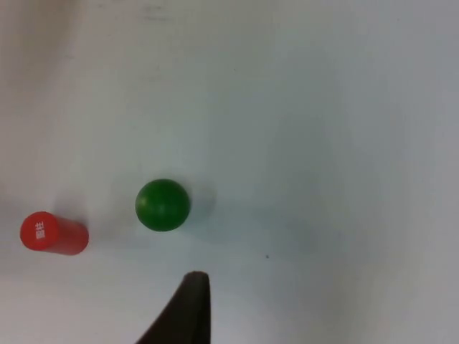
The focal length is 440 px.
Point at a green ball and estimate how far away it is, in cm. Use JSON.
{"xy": [163, 205], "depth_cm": 34.2}
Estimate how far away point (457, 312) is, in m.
0.346
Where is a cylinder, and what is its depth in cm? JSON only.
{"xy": [54, 232], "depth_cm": 31.9}
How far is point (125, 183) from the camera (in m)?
0.387
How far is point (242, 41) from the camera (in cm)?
41.6
